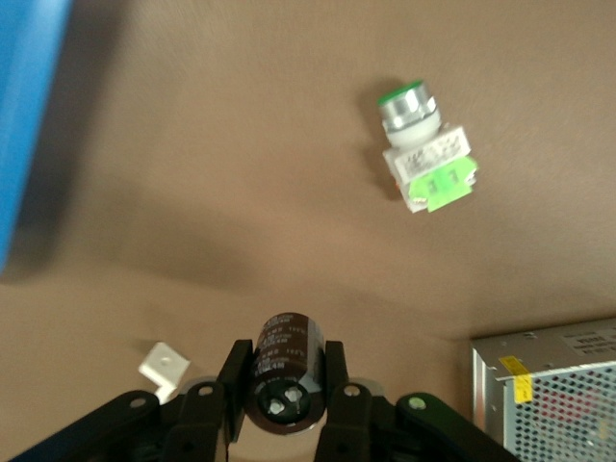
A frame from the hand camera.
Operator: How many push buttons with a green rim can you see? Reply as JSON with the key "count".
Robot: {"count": 1}
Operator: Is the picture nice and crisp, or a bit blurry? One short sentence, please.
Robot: The picture is a bit soft and blurry.
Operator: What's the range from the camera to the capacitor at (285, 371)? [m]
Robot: That's 0.131 m.
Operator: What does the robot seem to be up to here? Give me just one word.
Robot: Grasping
